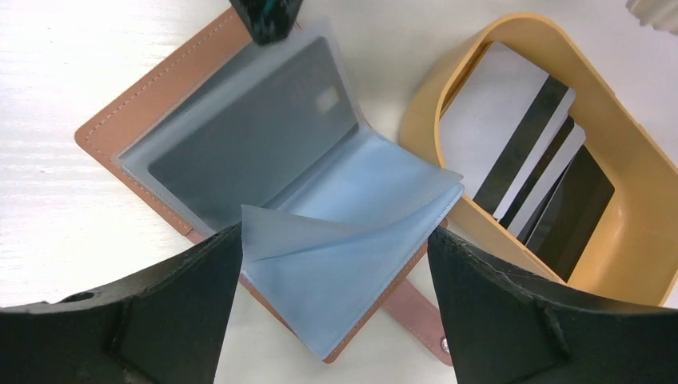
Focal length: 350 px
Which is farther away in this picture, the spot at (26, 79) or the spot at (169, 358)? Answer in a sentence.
That's the spot at (26, 79).

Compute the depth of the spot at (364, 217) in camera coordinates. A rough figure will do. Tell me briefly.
Roughly 6 inches from the viewpoint.

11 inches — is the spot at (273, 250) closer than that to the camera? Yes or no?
yes

